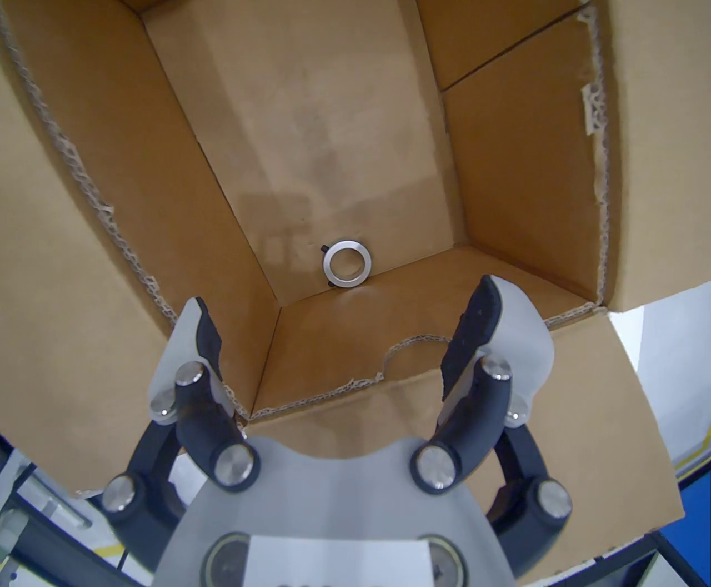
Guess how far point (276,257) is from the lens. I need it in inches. Approx. 10.9 in
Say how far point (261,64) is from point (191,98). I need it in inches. Approx. 2.6 in
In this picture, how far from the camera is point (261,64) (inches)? Approx. 8.3 in
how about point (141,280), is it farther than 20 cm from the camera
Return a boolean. False
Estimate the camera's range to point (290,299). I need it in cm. Approx. 29.7 cm
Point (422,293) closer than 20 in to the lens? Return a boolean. True
